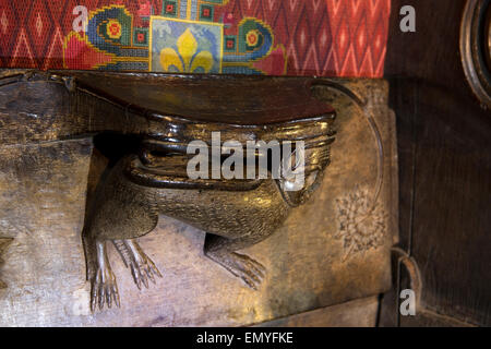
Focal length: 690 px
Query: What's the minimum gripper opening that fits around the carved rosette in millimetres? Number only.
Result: 85
